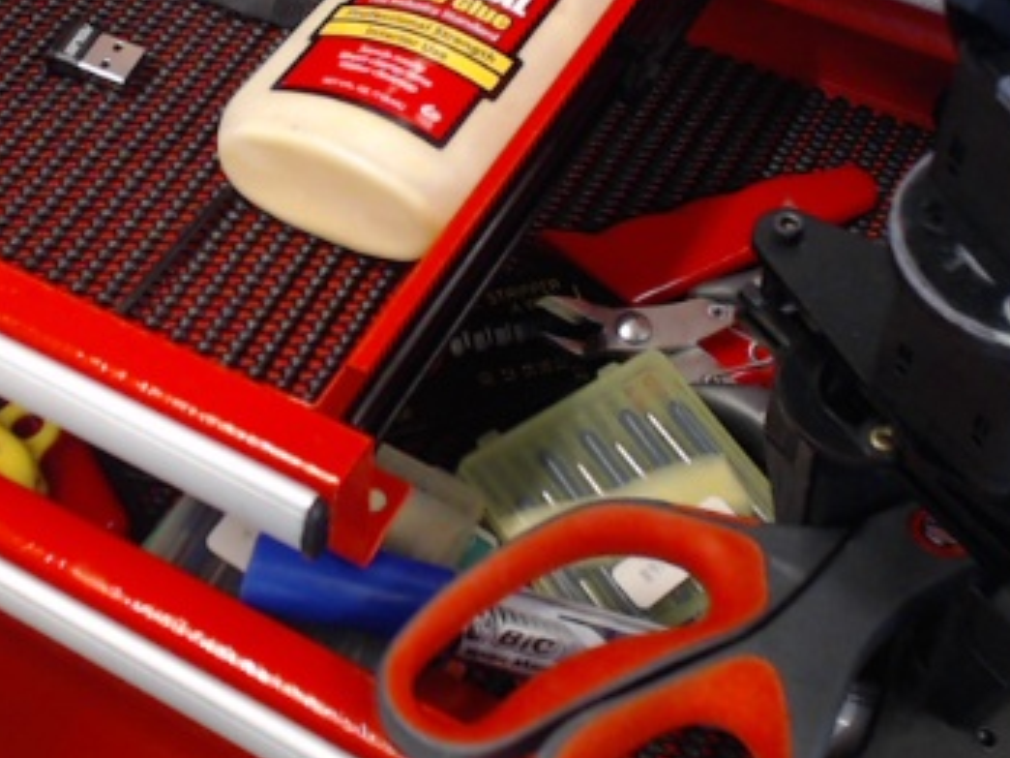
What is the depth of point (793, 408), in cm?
30.6
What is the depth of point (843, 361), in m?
0.293
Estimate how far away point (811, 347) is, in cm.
30.9
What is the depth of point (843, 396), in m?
0.307
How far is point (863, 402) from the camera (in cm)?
30.6
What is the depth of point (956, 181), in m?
0.243
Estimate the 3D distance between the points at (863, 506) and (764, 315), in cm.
4.9
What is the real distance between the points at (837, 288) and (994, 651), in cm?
6.3
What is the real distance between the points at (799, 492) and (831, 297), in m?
0.043
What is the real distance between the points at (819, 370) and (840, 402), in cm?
0.7
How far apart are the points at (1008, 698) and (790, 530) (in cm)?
5.5
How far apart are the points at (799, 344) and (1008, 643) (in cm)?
6.0
